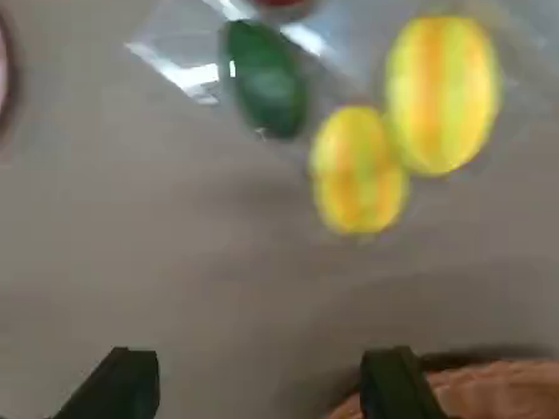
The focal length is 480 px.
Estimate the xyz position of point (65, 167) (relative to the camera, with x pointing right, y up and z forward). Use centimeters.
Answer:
(-20.1, 4.0, 45.7)

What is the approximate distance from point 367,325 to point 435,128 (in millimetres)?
252

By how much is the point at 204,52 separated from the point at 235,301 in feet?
0.786

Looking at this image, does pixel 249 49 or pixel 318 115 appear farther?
pixel 318 115

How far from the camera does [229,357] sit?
497mm

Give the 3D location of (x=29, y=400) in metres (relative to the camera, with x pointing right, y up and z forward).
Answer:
(-0.261, -0.201, 0.508)

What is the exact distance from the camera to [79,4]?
0.426 meters

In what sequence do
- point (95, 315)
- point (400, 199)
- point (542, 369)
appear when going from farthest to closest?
1. point (95, 315)
2. point (542, 369)
3. point (400, 199)

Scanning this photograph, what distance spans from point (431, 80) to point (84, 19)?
31.2 centimetres

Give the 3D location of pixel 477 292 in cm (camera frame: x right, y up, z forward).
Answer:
(20.0, -8.4, 48.0)

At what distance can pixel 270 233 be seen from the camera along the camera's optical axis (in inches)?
18.45

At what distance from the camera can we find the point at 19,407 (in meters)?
0.510

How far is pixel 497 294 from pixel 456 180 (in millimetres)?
127

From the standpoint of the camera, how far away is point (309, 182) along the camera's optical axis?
458 mm

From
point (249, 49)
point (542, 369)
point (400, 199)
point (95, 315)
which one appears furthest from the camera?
point (95, 315)

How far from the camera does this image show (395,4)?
420mm

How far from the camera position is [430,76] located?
0.969 ft

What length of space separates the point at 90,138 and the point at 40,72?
0.072m

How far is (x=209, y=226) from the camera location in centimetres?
46.8

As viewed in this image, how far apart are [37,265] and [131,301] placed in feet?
0.318

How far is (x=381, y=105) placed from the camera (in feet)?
1.430

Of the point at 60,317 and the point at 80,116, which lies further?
the point at 60,317

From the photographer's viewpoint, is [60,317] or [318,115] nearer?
[318,115]
